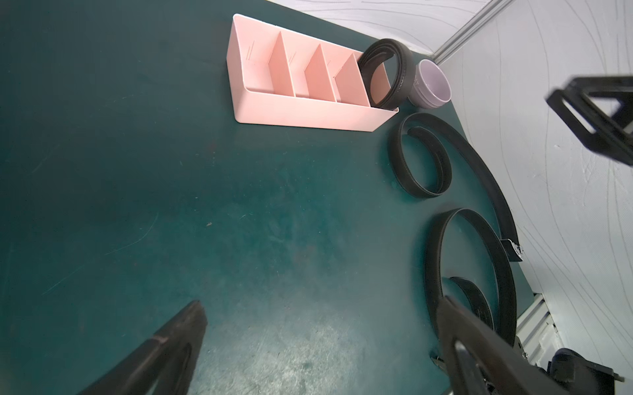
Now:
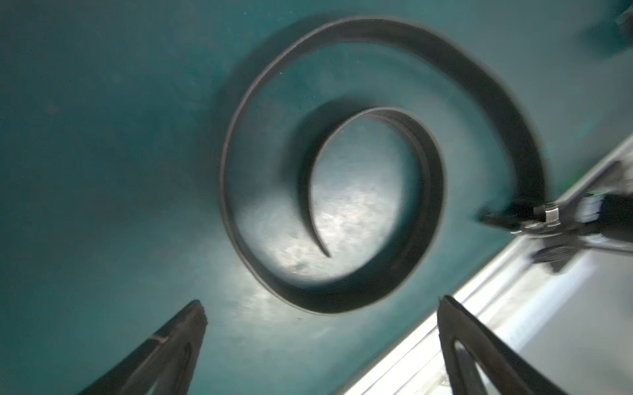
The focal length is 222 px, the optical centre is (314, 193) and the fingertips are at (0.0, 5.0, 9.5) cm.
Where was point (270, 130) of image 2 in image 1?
[308, 262]
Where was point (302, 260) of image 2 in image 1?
[309, 360]
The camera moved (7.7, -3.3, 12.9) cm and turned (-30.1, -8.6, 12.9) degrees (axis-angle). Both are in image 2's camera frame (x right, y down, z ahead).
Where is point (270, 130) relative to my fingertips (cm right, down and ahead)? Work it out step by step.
In image 1: (308, 262)
Lens distortion: small
Corrected for the turn = (308, 262) rotated by (30.1, 8.6, -12.9) degrees = (344, 139)
Disparity in x = 344 − 270 = 74 px
Pixels from centre = 344 − 314 = 30 px
Depth = (focal length × move right − pixels from centre × move ahead) ÷ disparity = (222 × 7.7 − 30 × 12.9) ÷ 74 = (1709.4 − 387) ÷ 74 = 1322.4 ÷ 74 = 17.9 cm
Right of the camera ≈ -3.5 cm
Down from the camera ≈ -4.7 cm
Offset = (right, down, depth) − fingertips = (-3.5, -4.7, 17.9) − (0.0, 5.0, 9.5) = (-3.5, -9.7, 8.4) cm
Is that point where the fingertips would close? no
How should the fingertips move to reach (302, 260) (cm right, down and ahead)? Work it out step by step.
In image 1: (309, 360)
Lens distortion: small
Corrected for the turn = (309, 360) rotated by (30.1, 8.6, -12.9) degrees = (360, 216)
Disparity in x = 360 − 302 = 58 px
Pixels from centre = 360 − 314 = 46 px
Depth = (focal length × move right − pixels from centre × move ahead) ÷ disparity = (222 × 7.7 − 46 × 12.9) ÷ 58 = (1709.4 − 593.4) ÷ 58 = 1116 ÷ 58 = 19.2 cm
Right of the camera ≈ -1.0 cm
Down from the camera ≈ 5.5 cm
Offset = (right, down, depth) − fingertips = (-1.0, 5.5, 19.2) − (0.0, 5.0, 9.5) = (-1.0, 0.5, 9.7) cm
Is that point where the fingertips would close? no
